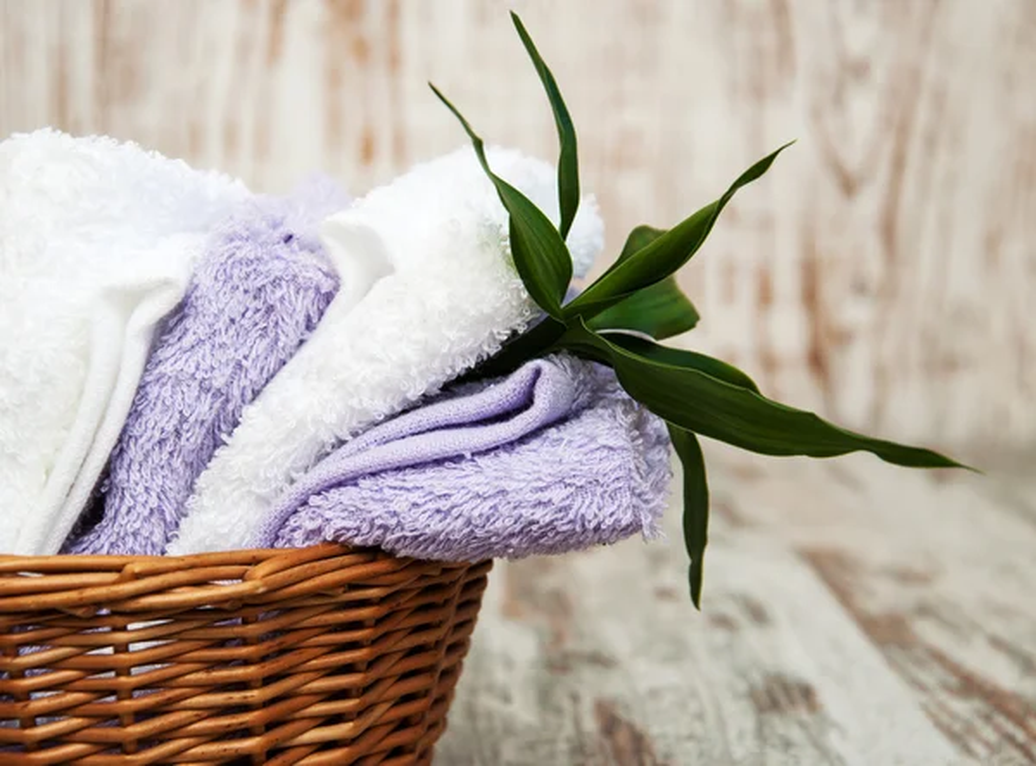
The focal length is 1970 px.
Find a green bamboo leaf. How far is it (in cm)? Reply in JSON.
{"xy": [734, 409], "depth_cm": 70.1}
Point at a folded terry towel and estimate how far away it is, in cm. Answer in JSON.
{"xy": [385, 332], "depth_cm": 71.1}
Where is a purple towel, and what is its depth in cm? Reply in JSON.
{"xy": [491, 471], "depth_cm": 69.0}
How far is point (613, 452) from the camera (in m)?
0.710
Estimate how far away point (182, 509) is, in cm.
72.7
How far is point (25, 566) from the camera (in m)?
0.631
